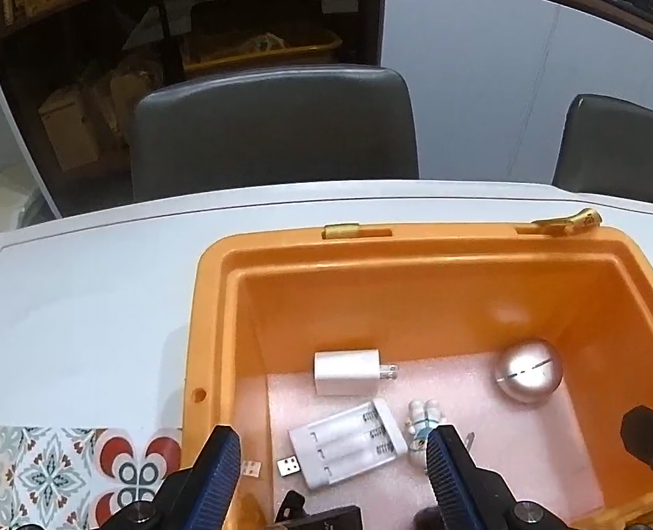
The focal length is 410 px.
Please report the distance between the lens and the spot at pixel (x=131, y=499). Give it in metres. 0.250
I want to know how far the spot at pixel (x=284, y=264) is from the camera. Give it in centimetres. 22.9
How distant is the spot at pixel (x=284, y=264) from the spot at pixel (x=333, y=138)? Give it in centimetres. 33.8
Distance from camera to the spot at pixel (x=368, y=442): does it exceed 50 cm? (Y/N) N.
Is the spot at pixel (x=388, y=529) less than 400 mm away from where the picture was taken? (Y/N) Y.
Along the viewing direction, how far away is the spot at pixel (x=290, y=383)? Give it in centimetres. 30.6
